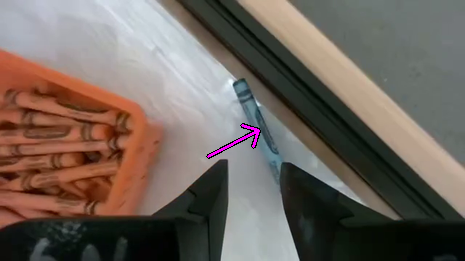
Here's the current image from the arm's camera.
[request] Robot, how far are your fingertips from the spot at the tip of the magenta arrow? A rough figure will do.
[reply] The gap between the jaw tips and the spot at the tip of the magenta arrow is about 4 cm.
